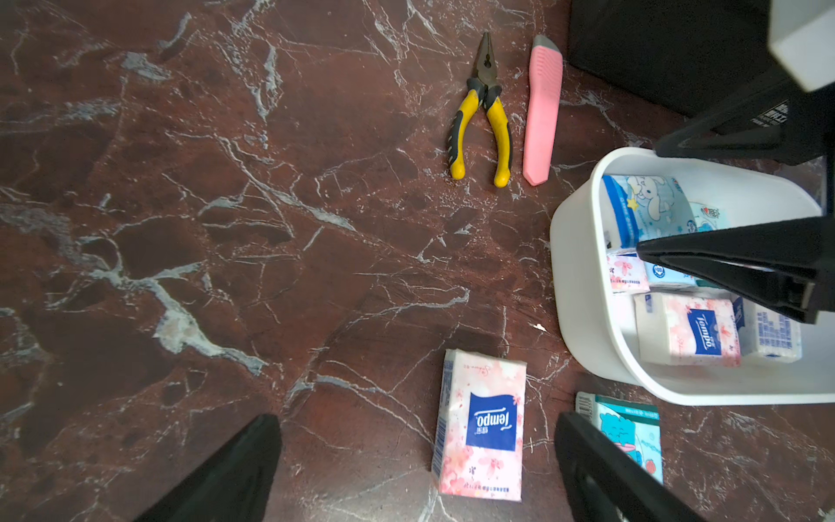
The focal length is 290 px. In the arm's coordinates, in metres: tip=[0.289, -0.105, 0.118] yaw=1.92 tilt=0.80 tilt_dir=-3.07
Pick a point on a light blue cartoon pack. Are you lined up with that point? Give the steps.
Light blue cartoon pack: pixel (642, 213)
Going straight down, the gripper lands at: (372, 388)
Gap right in the image ≈ 0.179 m
Gap up in the image ≈ 0.111 m
Image right, in the arm's axes = (cos(yaw), sin(yaw)) = (cos(1.92), sin(1.92)) = (-0.342, 0.940)
Image up, in the arm's axes = (-sin(yaw), cos(yaw)) = (-0.940, -0.342)
Move = gap right × image right + gap up × image up = 0.179 × (-0.342, 0.940) + 0.111 × (-0.940, -0.342) = (-0.166, 0.130) m
Goal = tip + move = (0.289, -0.105) + (-0.166, 0.130) = (0.123, 0.025) m
Distance to move = √((-0.166)² + 0.130²) = 0.211 m
Lined up (within 0.02 m)? 0.211 ≥ 0.02, so no
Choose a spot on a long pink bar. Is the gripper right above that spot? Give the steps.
Long pink bar: pixel (542, 113)
Going straight down, the gripper lands at: (372, 388)
Gap right in the image ≈ 0.148 m
Gap up in the image ≈ 0.224 m
Image right, in the arm's axes = (cos(yaw), sin(yaw)) = (cos(1.92), sin(1.92)) = (-0.342, 0.940)
Image up, in the arm's axes = (-sin(yaw), cos(yaw)) = (-0.940, -0.342)
Move = gap right × image right + gap up × image up = 0.148 × (-0.342, 0.940) + 0.224 × (-0.940, -0.342) = (-0.261, 0.063) m
Goal = tip + move = (0.289, -0.105) + (-0.261, 0.063) = (0.028, -0.042) m
Distance to move = √((-0.261)² + 0.063²) = 0.268 m
Lined up (within 0.02 m)? 0.268 ≥ 0.02, so no
